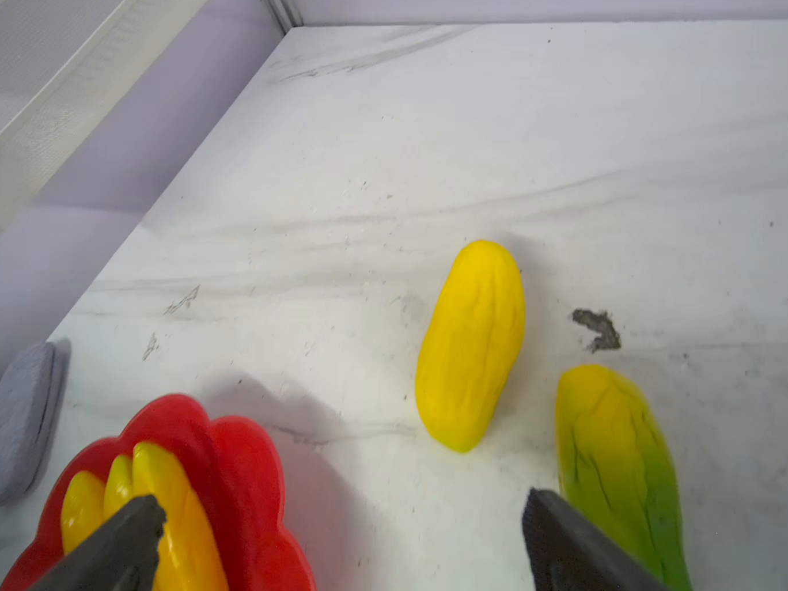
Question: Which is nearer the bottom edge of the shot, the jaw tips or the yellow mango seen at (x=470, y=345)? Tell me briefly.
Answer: The jaw tips are nearer the bottom of the shot than the yellow mango seen at (x=470, y=345).

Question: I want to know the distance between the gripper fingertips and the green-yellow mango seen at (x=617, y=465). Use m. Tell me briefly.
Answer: Distance is 0.153 m.

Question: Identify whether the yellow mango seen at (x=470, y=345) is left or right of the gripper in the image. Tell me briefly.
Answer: The yellow mango seen at (x=470, y=345)? right.

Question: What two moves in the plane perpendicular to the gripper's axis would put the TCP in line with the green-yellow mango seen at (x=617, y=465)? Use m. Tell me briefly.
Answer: It's 0.128 m right and 0.058 m down.

